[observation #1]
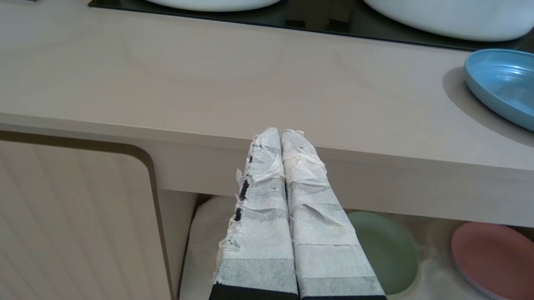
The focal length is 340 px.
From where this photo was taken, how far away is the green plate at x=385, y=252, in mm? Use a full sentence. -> Measured from the camera, the green plate at x=385, y=252 is 749 mm away.
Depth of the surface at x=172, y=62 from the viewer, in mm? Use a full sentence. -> The surface at x=172, y=62 is at a depth of 412 mm.
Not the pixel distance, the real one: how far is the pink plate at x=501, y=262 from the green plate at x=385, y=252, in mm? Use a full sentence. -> distance from the pink plate at x=501, y=262 to the green plate at x=385, y=252 is roughly 253 mm
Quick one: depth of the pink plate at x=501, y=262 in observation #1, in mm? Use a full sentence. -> The camera is separated from the pink plate at x=501, y=262 in observation #1 by 748 mm.
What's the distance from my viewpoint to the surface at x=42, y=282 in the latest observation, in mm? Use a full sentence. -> Along the camera's viewing axis, the surface at x=42, y=282 in the latest observation is 525 mm out.
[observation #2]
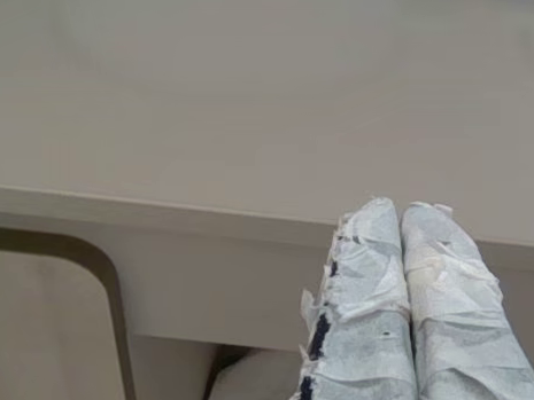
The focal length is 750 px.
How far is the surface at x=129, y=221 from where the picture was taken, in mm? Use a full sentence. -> The distance from the camera to the surface at x=129, y=221 is 336 mm.
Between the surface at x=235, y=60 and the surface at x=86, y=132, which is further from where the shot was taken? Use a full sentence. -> Between the surface at x=86, y=132 and the surface at x=235, y=60, the greater distance from the camera belongs to the surface at x=235, y=60.
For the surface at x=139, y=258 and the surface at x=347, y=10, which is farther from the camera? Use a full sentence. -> Between the surface at x=139, y=258 and the surface at x=347, y=10, the one lying at greater depth is the surface at x=347, y=10.
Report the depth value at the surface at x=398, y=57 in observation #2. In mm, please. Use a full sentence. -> Measured from the camera, the surface at x=398, y=57 in observation #2 is 444 mm away.
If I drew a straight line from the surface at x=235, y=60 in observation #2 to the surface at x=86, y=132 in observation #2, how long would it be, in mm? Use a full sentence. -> The actual distance between the surface at x=235, y=60 in observation #2 and the surface at x=86, y=132 in observation #2 is close to 103 mm.
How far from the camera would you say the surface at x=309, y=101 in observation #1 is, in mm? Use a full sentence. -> The camera is separated from the surface at x=309, y=101 in observation #1 by 387 mm.
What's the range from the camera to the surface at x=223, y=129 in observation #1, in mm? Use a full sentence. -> Relative to the camera, the surface at x=223, y=129 in observation #1 sits at a depth of 329 mm.
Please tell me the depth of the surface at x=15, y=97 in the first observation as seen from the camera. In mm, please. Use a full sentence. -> The image puts the surface at x=15, y=97 in the first observation at a depth of 326 mm.
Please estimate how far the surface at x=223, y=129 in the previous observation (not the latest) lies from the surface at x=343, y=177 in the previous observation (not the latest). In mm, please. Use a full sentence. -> The real-world distance between the surface at x=223, y=129 in the previous observation (not the latest) and the surface at x=343, y=177 in the previous observation (not the latest) is approximately 134 mm.
